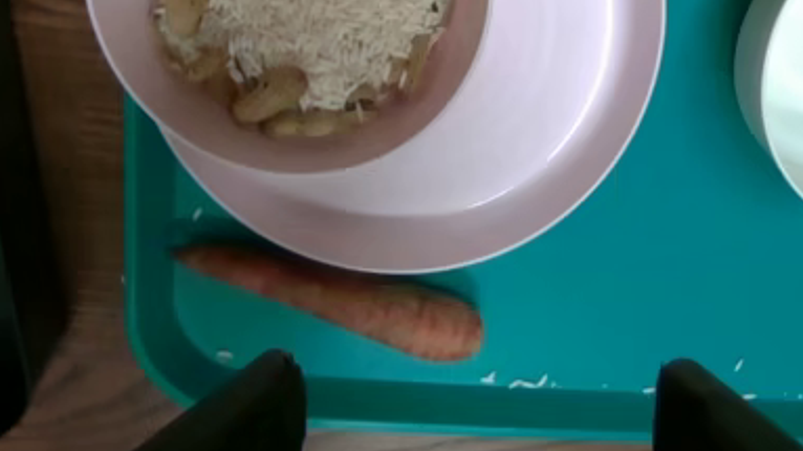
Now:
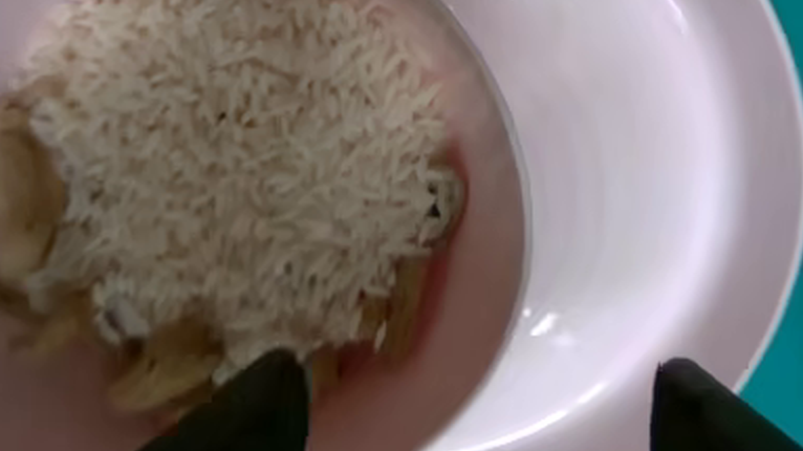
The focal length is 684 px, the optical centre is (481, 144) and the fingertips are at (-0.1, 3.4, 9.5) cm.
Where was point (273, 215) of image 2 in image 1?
[336, 4]
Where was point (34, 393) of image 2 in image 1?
[191, 105]
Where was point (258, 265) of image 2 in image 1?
[328, 33]
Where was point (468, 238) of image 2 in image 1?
[455, 23]
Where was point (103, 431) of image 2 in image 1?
[233, 132]
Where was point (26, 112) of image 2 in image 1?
out of view
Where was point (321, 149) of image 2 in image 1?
out of view
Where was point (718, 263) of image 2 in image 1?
[617, 59]
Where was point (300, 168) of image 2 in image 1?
out of view
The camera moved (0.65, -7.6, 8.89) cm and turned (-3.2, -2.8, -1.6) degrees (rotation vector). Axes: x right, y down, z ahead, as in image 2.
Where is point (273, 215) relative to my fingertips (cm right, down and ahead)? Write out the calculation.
Same point in image 1: (336, 4)
Lens distortion: small
Corrected for the turn = (336, 4) rotated by (3.2, 2.8, 1.6) degrees = (373, -38)
Disparity in y = -38 - 215 = -253 px
Pixels from centre = -38 - 144 = -182 px
Depth = (focal length * move down - pixels from centre * move ahead) / disparity = (684 * (-7.6) - (-182) * 8.89) / (-253) = (-5198.4 - (-1617.98)) / (-253) = -3580.42 / (-253) = 14.2 cm
Right of the camera = (x - centre x) * depth / focal length = (273 - 481) * 14.2 / 684 = -4.3 cm
Down from the camera = (y - centre y) * depth / focal length = (215 - 144) * 14.2 / 684 = 1.5 cm
From the fingertips = (right, down, depth) - fingertips = (-4.3, 1.5, 14.2) - (-0.1, 3.4, 9.5) = (-4.2, -1.9, 4.7) cm
Would the fingertips close on that exact spot? no
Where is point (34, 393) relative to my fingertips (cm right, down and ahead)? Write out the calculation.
Same point in image 1: (191, 105)
Lens distortion: small
Corrected for the turn = (191, 105) rotated by (3.2, 2.8, 1.6) degrees = (230, 60)
Disparity in y = 60 - 393 = -333 px
Pixels from centre = 60 - 144 = -84 px
Depth = (focal length * move down - pixels from centre * move ahead) / disparity = (684 * (-7.6) - (-84) * 8.89) / (-333) = (-5198.4 - (-746.76)) / (-333) = -4451.64 / (-333) = 13.4 cm
Right of the camera = (x - centre x) * depth / focal length = (34 - 481) * 13.4 / 684 = -8.8 cm
Down from the camera = (y - centre y) * depth / focal length = (393 - 144) * 13.4 / 684 = 4.9 cm
From the fingertips = (right, down, depth) - fingertips = (-8.8, 4.9, 13.4) - (-0.1, 3.4, 9.5) = (-8.7, 1.5, 3.9) cm
Would the fingertips close on that exact spot? no
